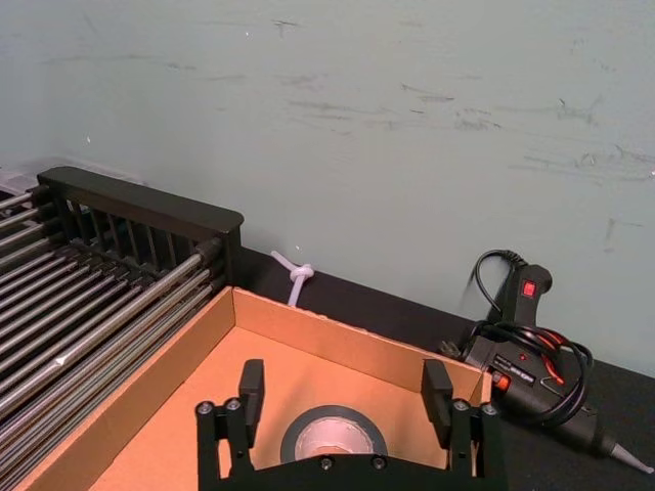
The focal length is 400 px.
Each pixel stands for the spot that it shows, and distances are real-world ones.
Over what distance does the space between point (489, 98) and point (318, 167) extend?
0.151 meters

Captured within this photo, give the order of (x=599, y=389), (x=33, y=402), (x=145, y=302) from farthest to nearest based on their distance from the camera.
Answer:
(x=599, y=389) → (x=145, y=302) → (x=33, y=402)

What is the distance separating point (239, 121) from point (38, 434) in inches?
11.25

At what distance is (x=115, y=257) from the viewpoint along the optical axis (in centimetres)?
37.7

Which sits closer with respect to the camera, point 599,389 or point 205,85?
point 599,389

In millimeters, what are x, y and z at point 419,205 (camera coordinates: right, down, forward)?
(75, -39, 340)

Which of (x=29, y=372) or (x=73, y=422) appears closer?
(x=73, y=422)

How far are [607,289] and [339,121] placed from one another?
249 millimetres

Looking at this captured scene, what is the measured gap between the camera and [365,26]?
0.292 meters

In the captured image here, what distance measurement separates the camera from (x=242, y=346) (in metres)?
0.315

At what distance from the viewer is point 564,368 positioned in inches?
12.29

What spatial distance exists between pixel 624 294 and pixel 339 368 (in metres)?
0.224

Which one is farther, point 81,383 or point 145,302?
point 145,302

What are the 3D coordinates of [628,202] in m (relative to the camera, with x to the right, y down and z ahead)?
(0.205, -0.034, 0.274)

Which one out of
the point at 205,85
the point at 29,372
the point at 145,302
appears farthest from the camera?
the point at 205,85

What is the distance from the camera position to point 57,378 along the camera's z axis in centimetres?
21.1

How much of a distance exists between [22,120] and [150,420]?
48.9 cm

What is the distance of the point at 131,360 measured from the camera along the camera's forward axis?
0.805ft

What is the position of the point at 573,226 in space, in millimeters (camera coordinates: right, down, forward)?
(180, -18, 296)

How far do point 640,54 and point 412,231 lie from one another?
189 mm

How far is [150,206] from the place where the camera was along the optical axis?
0.325 meters

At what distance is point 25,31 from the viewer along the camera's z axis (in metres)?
0.449

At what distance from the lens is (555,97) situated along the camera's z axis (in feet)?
0.866
